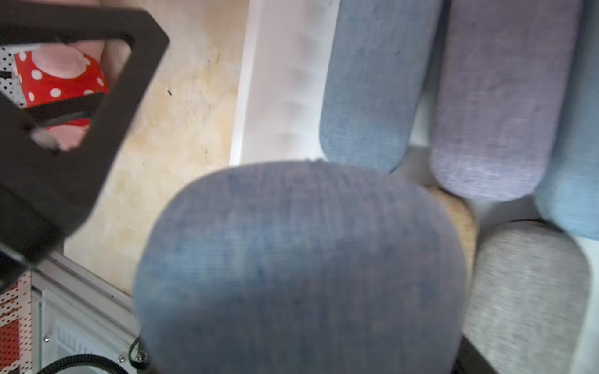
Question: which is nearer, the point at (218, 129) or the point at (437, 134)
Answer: the point at (437, 134)

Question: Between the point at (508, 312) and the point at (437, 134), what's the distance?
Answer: approx. 10.4 cm

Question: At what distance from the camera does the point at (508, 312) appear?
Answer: approx. 17.0 cm

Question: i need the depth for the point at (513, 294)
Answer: approx. 16.8 cm

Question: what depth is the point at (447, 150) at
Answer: approx. 16.3 cm

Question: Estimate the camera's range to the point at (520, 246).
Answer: approx. 16.5 cm

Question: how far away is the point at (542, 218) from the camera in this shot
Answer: approx. 17.0 cm

